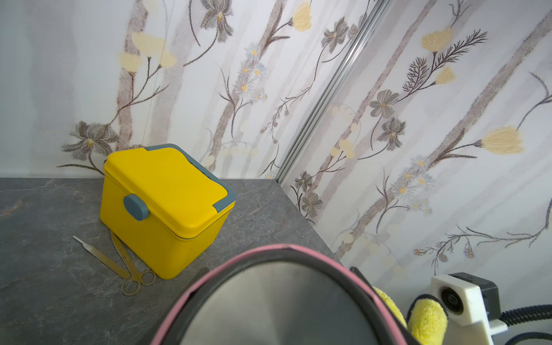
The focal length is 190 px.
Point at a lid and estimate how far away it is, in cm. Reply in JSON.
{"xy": [158, 173], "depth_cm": 36.3}
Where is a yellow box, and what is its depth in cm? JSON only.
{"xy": [167, 204], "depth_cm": 32.2}
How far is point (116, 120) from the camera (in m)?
0.45
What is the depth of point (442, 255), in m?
0.60
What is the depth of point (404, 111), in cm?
66.2
